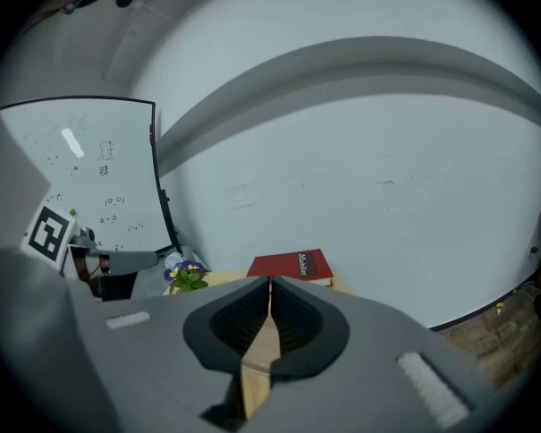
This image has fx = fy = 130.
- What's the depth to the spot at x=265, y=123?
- The depth is 19.8 in.
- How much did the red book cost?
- I can't tell the book's price from the photo.
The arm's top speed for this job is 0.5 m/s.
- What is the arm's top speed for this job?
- The arm's top speed is 0.5 m/s.
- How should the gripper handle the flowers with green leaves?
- Grip them gently and avoid squeezing the petals or leaves.
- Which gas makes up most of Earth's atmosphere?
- Nitrogen
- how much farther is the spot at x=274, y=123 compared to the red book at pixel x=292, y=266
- Approximately 3.6 in.
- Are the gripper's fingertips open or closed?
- Closed, or nearly so
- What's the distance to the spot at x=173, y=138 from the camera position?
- The spot at x=173, y=138 sits about 25.6 in away.
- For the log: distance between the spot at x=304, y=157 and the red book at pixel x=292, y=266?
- Estimated: 15.5 in.
